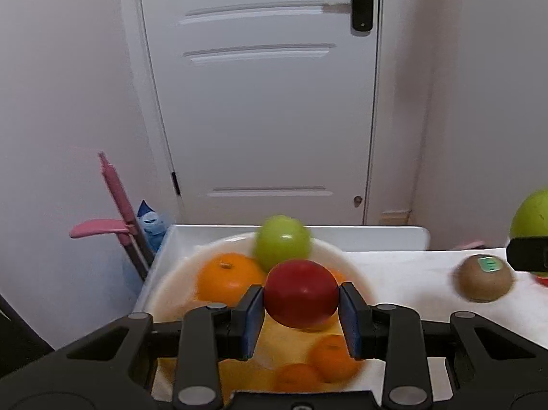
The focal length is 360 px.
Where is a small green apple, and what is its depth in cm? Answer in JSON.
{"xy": [284, 243], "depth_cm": 29.6}
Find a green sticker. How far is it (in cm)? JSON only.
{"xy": [488, 264], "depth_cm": 30.6}
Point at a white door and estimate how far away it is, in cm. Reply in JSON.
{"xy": [269, 72], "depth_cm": 107.3}
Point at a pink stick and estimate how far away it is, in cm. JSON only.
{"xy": [116, 196], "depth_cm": 44.1}
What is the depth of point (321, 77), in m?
1.08
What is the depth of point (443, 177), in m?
1.03
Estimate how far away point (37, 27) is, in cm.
54.8
